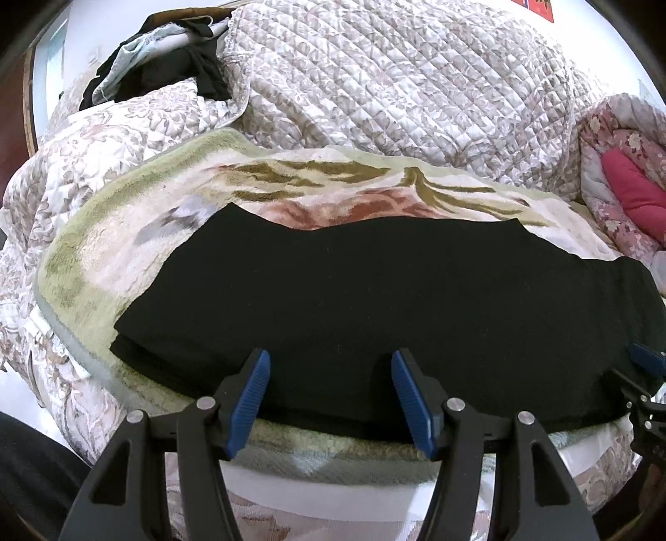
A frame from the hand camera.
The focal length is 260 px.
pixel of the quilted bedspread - (395, 83)
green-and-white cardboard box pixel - no green-and-white cardboard box in view
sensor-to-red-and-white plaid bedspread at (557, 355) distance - not in this picture
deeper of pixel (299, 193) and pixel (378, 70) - pixel (378, 70)
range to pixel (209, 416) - 66 mm
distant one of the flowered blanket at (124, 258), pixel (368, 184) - pixel (368, 184)
